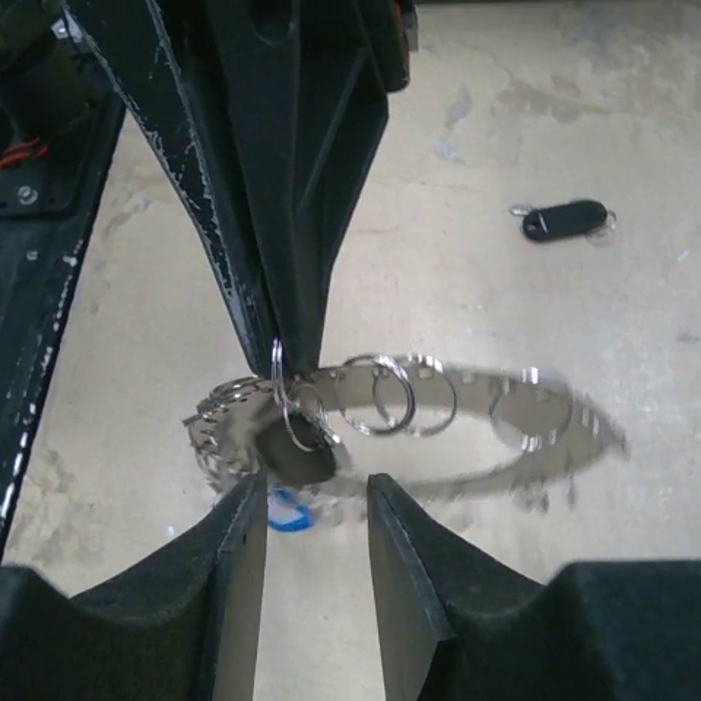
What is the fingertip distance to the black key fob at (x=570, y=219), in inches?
About 11.4 in from the black key fob at (x=570, y=219).

